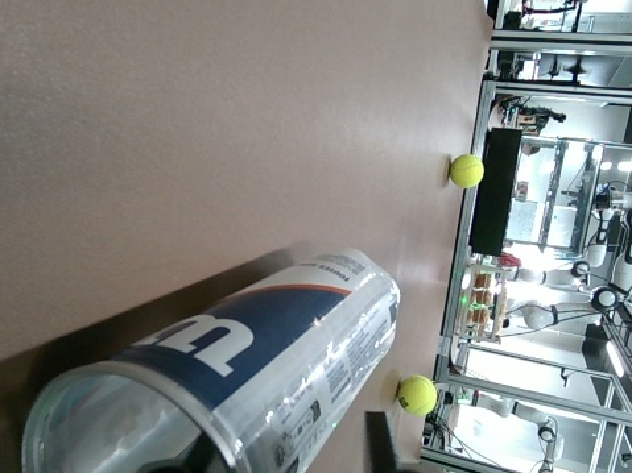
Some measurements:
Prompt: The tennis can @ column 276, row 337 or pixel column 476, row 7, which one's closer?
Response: tennis can @ column 276, row 337

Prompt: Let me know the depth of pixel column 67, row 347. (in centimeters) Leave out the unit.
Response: 16.0

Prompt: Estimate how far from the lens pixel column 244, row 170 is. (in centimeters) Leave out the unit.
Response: 25.0

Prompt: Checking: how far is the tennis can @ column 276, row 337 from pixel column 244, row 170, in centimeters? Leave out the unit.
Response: 10.1

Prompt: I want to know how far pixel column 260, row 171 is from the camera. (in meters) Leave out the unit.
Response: 0.266

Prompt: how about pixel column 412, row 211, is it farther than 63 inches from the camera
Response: no

